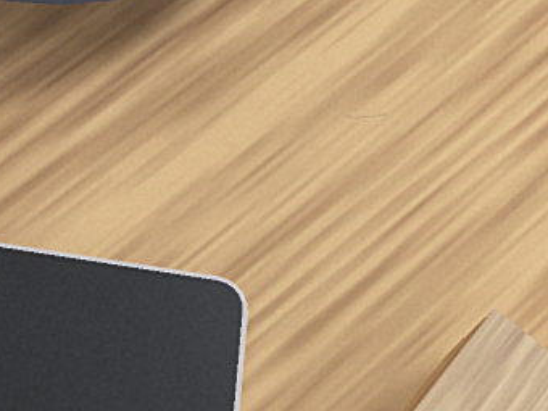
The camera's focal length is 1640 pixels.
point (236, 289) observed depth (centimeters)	51.9
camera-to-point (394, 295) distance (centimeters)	53.8
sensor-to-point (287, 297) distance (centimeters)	53.0
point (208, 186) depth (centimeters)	53.9
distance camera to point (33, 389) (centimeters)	49.3
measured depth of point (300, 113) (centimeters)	55.6
